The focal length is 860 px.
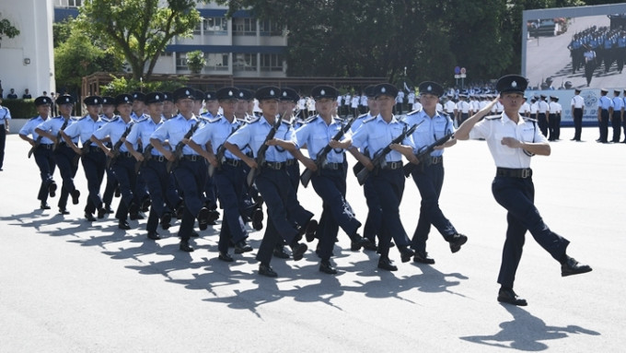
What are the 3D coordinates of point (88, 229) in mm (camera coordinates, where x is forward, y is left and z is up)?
(12508, 3265, -764)

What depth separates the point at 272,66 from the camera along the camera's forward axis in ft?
238

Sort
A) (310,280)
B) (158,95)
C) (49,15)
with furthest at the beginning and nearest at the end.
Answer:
(49,15), (158,95), (310,280)

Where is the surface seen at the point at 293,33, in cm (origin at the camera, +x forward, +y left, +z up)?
(6050, 139, 1005)

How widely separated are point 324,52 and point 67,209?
45.5 meters

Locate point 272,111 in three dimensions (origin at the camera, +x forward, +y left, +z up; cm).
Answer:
(912, 43, 68)

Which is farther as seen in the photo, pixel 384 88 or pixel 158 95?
pixel 158 95

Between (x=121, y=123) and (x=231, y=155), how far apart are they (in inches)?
150

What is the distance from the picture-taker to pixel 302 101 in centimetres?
4712

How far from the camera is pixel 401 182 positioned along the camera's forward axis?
934 cm

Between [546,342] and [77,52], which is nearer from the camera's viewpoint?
[546,342]

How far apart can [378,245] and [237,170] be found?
191 centimetres

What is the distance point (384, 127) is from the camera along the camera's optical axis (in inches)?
368

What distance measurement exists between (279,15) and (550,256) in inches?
2007

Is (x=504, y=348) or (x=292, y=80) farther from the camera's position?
(x=292, y=80)

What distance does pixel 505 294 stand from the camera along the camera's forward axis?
297 inches

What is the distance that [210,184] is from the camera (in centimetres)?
1256

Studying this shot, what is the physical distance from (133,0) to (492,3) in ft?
82.3

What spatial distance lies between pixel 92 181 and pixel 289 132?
5.44 meters

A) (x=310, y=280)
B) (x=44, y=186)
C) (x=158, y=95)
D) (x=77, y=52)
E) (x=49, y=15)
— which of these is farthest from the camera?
(x=77, y=52)

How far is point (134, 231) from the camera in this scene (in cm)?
1221

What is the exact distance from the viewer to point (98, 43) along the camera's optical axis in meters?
67.9

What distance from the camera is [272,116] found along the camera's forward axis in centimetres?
921
